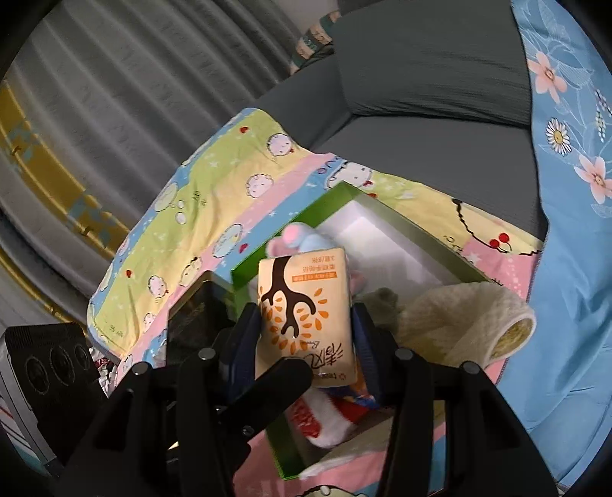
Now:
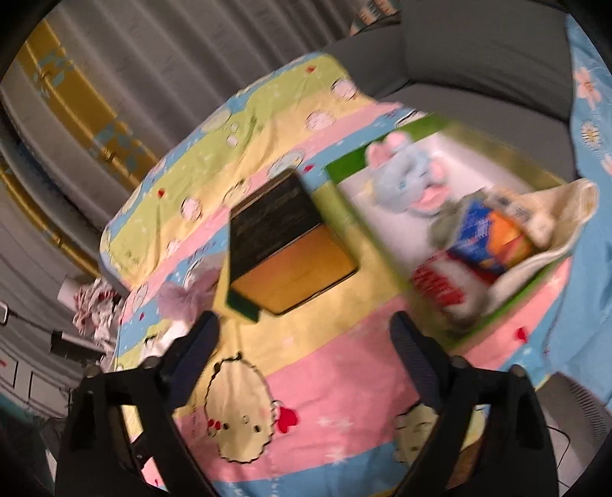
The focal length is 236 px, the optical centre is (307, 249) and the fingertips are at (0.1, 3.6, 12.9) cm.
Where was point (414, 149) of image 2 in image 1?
[315, 237]
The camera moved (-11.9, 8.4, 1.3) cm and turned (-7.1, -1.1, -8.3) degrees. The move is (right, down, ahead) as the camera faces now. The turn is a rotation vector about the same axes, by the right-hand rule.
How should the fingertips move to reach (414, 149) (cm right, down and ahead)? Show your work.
In image 1: (315, 237)
Lens distortion: too large to triangulate
Depth ≈ 24.5 cm
Right of the camera ≈ 13.0 cm
Down from the camera ≈ -12.2 cm
From the fingertips = (right, down, depth) - fingertips = (13.0, -12.2, 24.5) - (0.1, 3.6, 12.9) = (12.9, -15.8, 11.6) cm
Would the fingertips close on that exact spot? no
